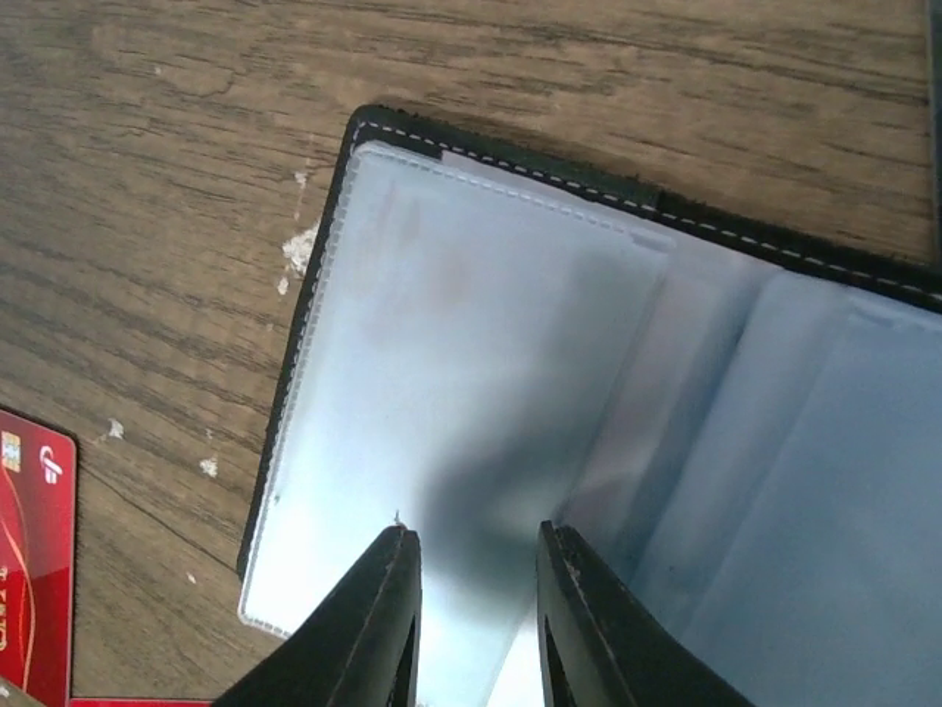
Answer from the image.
Prompt: Compute the distance along the gripper's forward axis from the finger tips to the red VIP card at <37, 455>. Answer in mm. Use a full sentence.
Response: Along the tool axis, the red VIP card at <37, 455> sits beyond the tool tip by 59mm.

Prompt: For alignment with the red VIP card at <37, 455>, is a rightward move of the end effector required?
Response: no

